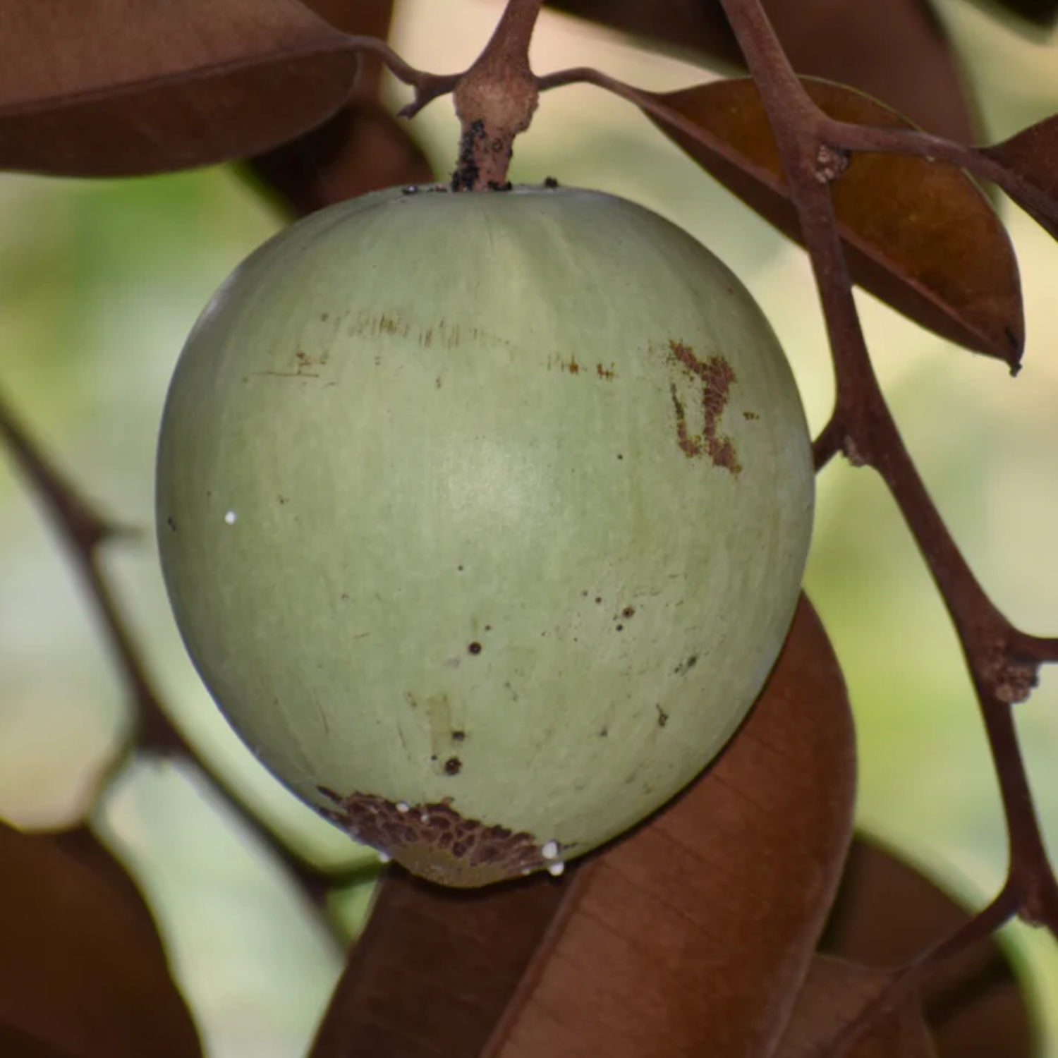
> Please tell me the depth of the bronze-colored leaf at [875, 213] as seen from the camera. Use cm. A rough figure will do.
Approx. 29 centimetres
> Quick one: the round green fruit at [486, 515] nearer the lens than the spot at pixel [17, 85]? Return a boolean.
True
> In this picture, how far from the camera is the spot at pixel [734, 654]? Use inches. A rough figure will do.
Approx. 10 inches
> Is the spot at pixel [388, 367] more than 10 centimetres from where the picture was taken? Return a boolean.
True
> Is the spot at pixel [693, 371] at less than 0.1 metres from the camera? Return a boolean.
False
